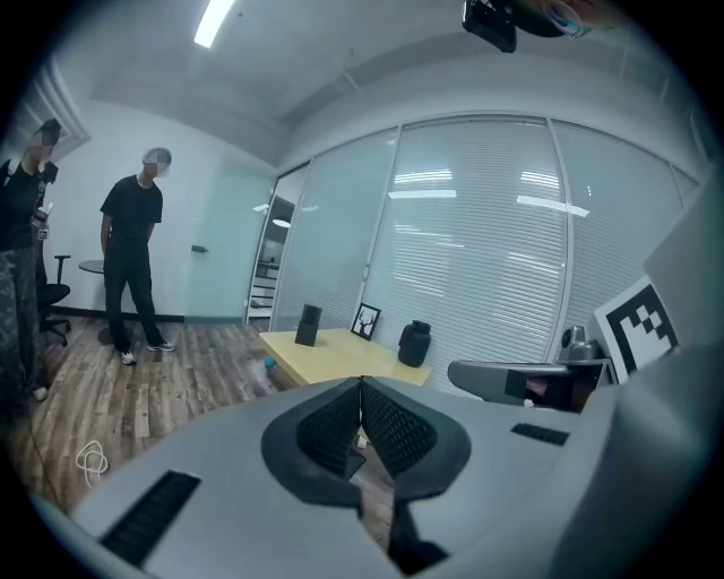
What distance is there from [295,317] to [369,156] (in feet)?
5.167

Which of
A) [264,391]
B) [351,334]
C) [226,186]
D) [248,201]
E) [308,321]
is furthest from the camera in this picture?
[248,201]

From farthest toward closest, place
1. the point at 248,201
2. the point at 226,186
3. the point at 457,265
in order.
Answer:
the point at 248,201 → the point at 226,186 → the point at 457,265

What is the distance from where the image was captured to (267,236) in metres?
2.593

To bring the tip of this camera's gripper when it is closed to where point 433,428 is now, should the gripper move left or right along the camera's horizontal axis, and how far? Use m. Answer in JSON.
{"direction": "right", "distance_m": 0.023}

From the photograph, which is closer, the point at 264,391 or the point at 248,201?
the point at 264,391

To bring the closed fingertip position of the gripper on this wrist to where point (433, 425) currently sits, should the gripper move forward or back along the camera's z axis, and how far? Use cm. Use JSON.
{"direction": "back", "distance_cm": 5.1}

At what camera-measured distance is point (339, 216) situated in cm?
132.3

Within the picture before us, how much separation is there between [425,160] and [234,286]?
2734mm

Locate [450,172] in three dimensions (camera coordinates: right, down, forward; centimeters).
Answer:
(53.6, -71.5, 84.4)

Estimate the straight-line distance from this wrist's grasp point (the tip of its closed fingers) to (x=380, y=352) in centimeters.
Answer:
82.5

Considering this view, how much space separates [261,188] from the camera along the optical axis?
6.970 feet

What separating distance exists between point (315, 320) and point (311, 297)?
2.431ft

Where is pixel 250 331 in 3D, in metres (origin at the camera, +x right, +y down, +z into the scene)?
(-1.636, 0.611, 2.218)

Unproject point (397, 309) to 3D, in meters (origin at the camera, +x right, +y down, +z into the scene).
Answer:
(0.209, 0.111, 0.987)

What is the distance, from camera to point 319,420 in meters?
0.069

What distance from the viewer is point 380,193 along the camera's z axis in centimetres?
111.9

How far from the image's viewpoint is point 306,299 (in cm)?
148.3

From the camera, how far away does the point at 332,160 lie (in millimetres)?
1477

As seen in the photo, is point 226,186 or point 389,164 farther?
point 226,186

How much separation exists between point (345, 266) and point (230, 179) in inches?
86.71

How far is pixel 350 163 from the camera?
132.2cm

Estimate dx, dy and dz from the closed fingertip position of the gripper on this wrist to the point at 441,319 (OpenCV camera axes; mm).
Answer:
(410, 99, 732)

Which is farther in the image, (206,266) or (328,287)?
(206,266)

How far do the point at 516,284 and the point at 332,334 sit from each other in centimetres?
99.5

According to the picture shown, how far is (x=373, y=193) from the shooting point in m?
1.152

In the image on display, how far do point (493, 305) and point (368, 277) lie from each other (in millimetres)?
743
